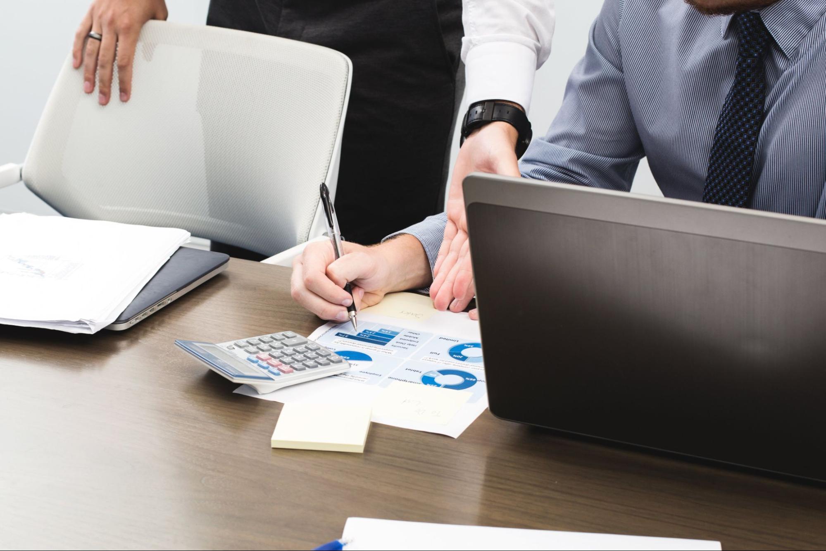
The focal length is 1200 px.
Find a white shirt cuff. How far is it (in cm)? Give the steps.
Location: (500, 72)
Opposite edges: (465, 71), (534, 73)
Size in pixels = sqrt((534 - 465)^2 + (73 - 71)^2) = 69 px
True size ≈ 7.8 cm
Distance from the camera = focal length * true size / size in pixels = 1200 * 7.8 / 69 = 135.7 cm
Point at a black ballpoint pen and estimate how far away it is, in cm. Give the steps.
Location: (337, 245)
Opposite edges: (322, 182), (357, 330)
Size in pixels = sqrt((357 - 322)^2 + (330 - 182)^2) = 152 px
True size ≈ 14.6 cm
Distance from the camera = focal length * true size / size in pixels = 1200 * 14.6 / 152 = 115.3 cm
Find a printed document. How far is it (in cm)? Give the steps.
Location: (401, 367)
Opposite edges: (240, 387), (483, 367)
Size in pixels = sqrt((483 - 240)^2 + (387 - 367)^2) = 244 px
True size ≈ 20.4 cm
Distance from the camera = focal length * true size / size in pixels = 1200 * 20.4 / 244 = 100.3 cm
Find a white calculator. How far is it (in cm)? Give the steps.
Location: (267, 359)
Opposite edges: (175, 343), (348, 364)
Size in pixels = sqrt((348 - 175)^2 + (364 - 343)^2) = 174 px
True size ≈ 14.3 cm
Distance from the camera = focal length * true size / size in pixels = 1200 * 14.3 / 174 = 98.6 cm
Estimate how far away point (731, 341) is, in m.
0.799
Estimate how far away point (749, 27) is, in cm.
109.5
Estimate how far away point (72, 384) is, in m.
0.957
